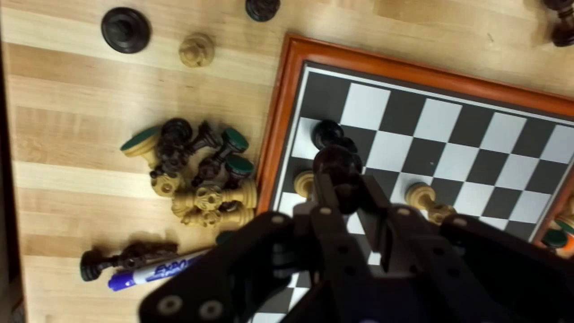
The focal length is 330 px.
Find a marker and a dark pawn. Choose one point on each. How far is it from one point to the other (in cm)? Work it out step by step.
Marker: at (164, 269), depth ≈ 34.2 cm
Dark pawn: at (236, 145), depth ≈ 29.5 cm
Difference across the image ≈ 15.1 cm
Depth difference = 34.2 − 29.5 = 4.7 cm
Distance = √(difference across the image² + depth difference²) = √(15.1² + 4.7²) = 15.8 cm
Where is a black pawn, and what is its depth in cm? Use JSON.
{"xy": [126, 32], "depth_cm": 26.1}
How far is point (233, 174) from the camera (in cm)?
30.6
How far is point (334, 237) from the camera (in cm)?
10.2
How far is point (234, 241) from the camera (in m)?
0.11
